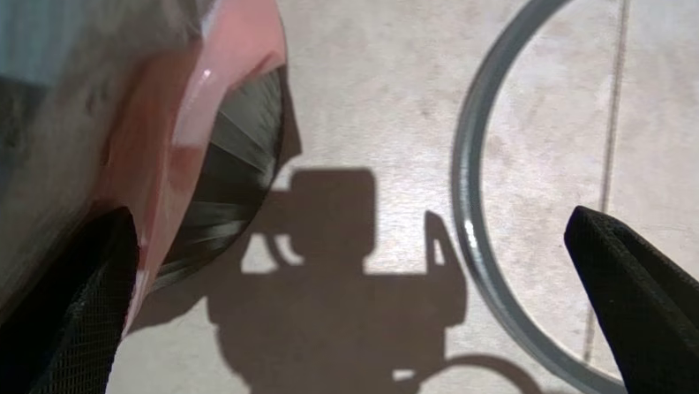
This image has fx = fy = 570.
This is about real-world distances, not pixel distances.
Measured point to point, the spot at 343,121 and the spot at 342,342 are 12.4 cm apart.
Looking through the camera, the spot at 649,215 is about 31.2 cm away.
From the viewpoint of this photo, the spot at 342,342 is 31.9 cm away.
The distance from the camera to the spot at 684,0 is 31.8 cm.
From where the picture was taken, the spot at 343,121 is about 32.0 cm away.
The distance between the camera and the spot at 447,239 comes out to 31.6 cm.
